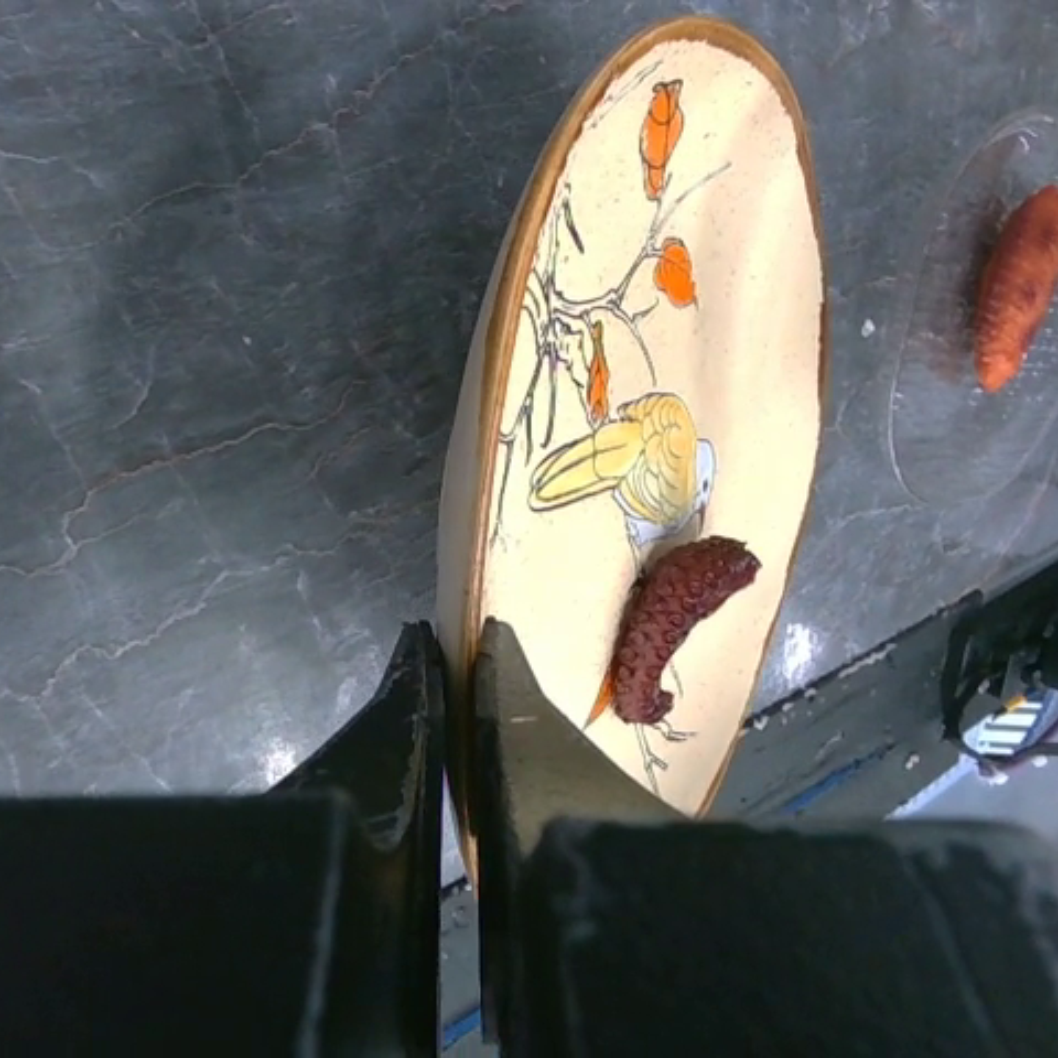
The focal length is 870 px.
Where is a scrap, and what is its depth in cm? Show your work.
Pixel: (677, 624)
Edges: (612, 709), (721, 538)
Apparent span = √((721 - 612)² + (709 - 538)²) = 203 px
Physical span ≈ 5.2 cm
Depth = focal length · physical span / apparent span = 870 · 5.2 / 203 = 22.3 cm
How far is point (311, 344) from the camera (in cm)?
19.1
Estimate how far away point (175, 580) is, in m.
0.19
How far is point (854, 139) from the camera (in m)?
0.27
